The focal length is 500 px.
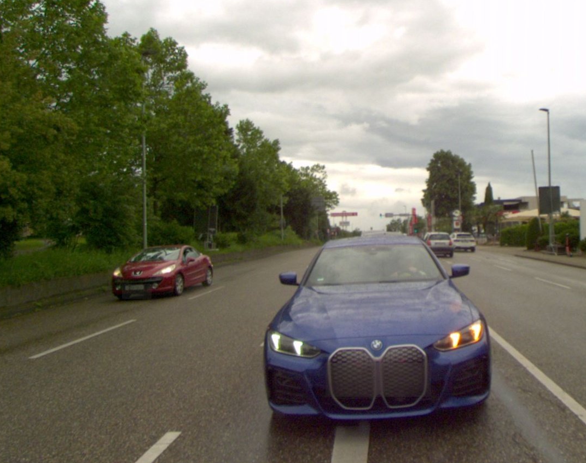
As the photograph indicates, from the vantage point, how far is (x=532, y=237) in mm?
32085

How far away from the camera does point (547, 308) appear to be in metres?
9.30

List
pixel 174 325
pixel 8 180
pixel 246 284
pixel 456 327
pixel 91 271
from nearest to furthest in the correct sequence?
pixel 456 327 < pixel 174 325 < pixel 8 180 < pixel 91 271 < pixel 246 284

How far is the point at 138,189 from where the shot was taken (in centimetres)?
2196

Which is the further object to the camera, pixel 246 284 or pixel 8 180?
pixel 246 284

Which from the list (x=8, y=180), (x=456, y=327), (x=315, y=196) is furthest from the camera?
(x=315, y=196)

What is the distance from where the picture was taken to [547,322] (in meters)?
7.96

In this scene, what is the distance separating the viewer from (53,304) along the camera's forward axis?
1451cm

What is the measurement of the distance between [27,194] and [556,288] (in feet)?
44.1

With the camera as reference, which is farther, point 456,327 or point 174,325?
point 174,325

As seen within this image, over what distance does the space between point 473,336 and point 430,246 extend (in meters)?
23.1

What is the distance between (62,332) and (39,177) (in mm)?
5394

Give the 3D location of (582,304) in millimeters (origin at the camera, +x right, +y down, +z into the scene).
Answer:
(6276, 1574, 9741)

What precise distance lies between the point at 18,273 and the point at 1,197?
2333 millimetres

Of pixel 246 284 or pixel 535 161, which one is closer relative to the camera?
pixel 246 284

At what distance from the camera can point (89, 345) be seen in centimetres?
892

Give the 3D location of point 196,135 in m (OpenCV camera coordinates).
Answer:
(-4.92, -5.33, 29.18)

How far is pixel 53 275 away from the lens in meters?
15.0

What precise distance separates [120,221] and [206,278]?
5.42 m

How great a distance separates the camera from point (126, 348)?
8.30 metres

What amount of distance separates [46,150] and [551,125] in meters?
26.2

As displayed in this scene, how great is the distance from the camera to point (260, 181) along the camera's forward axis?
38498 mm

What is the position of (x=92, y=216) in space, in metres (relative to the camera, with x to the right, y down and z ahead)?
(-6.57, -0.51, 18.76)
